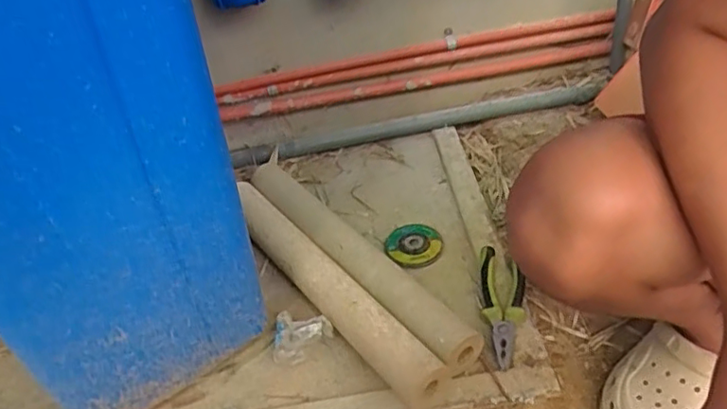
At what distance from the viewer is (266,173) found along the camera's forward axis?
0.992m

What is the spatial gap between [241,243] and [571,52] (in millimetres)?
802

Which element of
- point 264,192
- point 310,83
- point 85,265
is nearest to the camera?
point 85,265

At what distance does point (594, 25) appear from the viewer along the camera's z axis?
3.663ft

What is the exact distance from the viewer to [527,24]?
3.596ft

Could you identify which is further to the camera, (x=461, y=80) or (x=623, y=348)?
(x=461, y=80)

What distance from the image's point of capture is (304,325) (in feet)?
2.386

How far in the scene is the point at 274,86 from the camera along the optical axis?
106.4 centimetres

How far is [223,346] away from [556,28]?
0.836m

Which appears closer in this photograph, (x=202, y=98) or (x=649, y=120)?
(x=649, y=120)

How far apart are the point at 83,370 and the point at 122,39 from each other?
1.165ft

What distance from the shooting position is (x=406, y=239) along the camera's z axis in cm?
90.2

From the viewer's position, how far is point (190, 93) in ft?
1.824

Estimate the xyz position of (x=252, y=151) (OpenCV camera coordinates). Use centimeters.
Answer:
(-21.8, -10.3, 114.1)

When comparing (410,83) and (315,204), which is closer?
(315,204)

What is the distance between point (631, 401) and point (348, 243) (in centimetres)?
41.6

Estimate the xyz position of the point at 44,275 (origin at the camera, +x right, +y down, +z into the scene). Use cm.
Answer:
(-29.9, 6.7, 54.5)

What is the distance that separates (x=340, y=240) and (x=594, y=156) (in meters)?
0.452

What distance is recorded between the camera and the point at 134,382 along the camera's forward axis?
66.4 centimetres

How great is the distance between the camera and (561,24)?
1.109 m

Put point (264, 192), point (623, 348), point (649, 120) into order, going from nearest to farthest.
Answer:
point (649, 120) → point (623, 348) → point (264, 192)

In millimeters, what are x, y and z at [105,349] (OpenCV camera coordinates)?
(-274, 154, 619)

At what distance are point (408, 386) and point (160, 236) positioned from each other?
31.1cm
